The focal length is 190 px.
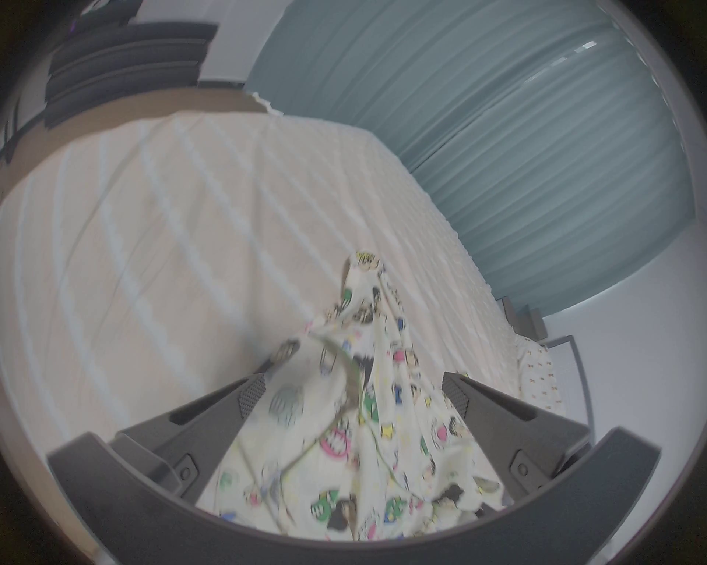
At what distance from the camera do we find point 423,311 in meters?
0.41

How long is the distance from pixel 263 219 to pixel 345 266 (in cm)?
14.9

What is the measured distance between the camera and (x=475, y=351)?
526 millimetres

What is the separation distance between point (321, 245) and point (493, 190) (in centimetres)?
128.9

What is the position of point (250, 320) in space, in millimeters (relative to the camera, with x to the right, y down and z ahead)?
(-110, 43, 191)

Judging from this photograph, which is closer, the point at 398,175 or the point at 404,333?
the point at 404,333

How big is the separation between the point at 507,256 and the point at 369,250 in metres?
1.39

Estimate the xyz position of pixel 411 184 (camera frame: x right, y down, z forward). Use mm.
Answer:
(294, -482, 862)

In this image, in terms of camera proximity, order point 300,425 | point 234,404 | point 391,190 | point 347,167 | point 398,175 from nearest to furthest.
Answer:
point 234,404 < point 300,425 < point 347,167 < point 391,190 < point 398,175

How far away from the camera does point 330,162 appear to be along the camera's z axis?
45.0 centimetres

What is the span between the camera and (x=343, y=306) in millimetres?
271

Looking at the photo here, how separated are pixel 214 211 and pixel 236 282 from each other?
0.11 metres

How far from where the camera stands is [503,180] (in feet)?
3.01

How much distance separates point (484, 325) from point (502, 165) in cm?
98.9

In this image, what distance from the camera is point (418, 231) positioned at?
0.61 metres

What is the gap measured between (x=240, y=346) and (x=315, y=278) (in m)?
0.14

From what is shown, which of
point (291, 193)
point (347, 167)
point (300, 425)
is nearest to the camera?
point (300, 425)

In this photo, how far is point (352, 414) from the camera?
198mm

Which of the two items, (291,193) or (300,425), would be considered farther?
(291,193)

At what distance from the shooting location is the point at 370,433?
202mm

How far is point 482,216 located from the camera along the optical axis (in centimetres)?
110.6

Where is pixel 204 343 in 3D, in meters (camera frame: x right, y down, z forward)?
(-0.143, 0.059, 0.152)

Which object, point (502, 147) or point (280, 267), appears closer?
point (280, 267)
